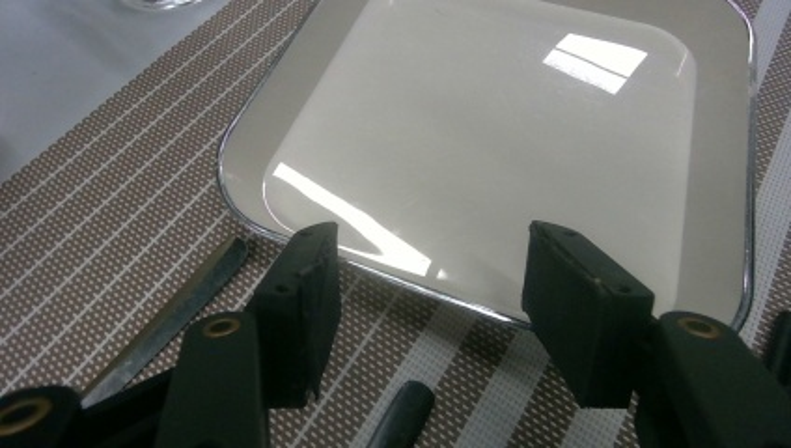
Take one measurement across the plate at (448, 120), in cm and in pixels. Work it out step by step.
Physical size ≈ 17.7 cm
Edge pixels: (221, 162), (750, 162)
Size in pixels = 750 - 221 = 529 px
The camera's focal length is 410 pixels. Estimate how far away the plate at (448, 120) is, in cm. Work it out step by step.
Distance from the camera = focal length × physical size / size in pixels = 410 × 17.7 / 529 = 13.7 cm
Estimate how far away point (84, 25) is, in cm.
17.9
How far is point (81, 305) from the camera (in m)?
0.123
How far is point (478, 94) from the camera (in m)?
0.154
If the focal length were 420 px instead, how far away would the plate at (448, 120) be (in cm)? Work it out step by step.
Distance from the camera = focal length × physical size / size in pixels = 420 × 17.7 / 529 = 14.1 cm
